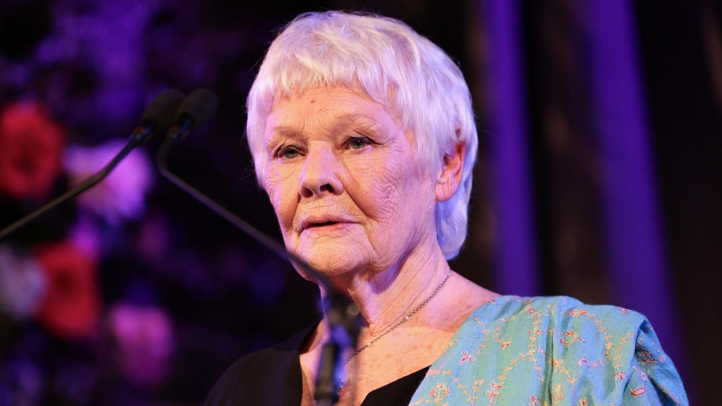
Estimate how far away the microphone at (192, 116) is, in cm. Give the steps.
Edges: (167, 132), (217, 98)
Actual size parallel to the image plane ≈ 13.5 cm
Size in the image = √((217 − 167)² + (132 − 98)²) = 60 px
Focal length ≈ 1390 px
Distance = focal length × actual size ÷ size in the image = 1390 × 13.5 ÷ 60 = 312.8 cm
